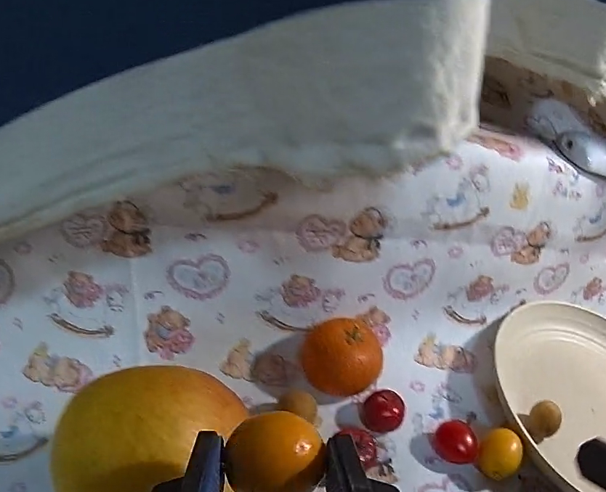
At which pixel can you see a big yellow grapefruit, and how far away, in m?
(134, 437), 0.134 m

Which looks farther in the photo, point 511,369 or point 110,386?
point 511,369

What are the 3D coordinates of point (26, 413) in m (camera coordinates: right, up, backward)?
(-0.169, -0.096, -0.219)

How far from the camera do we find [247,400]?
25.4 centimetres

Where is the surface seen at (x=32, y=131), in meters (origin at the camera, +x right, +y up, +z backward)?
(-0.097, 0.047, -0.139)

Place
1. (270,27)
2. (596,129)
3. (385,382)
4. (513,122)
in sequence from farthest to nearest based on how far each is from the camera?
(596,129)
(513,122)
(385,382)
(270,27)

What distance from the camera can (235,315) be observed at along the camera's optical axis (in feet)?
0.900

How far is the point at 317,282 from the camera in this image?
0.272 metres

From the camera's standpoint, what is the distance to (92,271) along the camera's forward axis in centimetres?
24.0

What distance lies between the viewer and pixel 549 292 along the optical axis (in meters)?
0.326

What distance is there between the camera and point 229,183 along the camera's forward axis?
8.93 inches

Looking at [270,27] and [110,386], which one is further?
[110,386]

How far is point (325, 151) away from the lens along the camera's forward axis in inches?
5.01

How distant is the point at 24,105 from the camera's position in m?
0.135

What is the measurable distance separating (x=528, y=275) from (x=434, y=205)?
4.56 inches

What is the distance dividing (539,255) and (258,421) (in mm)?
269

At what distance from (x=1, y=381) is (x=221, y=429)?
18.5 centimetres

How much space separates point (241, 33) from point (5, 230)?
0.117 m
